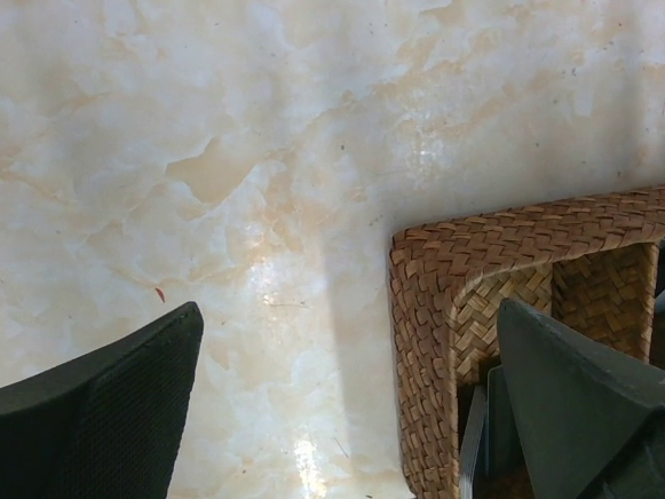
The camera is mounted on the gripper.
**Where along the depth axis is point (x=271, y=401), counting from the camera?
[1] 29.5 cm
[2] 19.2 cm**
1

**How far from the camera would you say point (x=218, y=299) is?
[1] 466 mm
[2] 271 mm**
2

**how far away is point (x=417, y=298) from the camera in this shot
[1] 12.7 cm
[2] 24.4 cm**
2

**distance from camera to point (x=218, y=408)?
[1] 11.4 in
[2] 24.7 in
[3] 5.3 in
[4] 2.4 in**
1

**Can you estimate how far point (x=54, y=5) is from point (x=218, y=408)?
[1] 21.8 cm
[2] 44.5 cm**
1

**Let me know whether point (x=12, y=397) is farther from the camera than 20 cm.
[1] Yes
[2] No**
2

